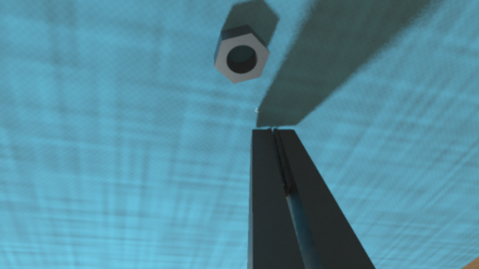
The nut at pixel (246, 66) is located three centimetres from the end effector's fingertips.
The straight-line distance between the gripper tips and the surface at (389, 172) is seven centimetres.
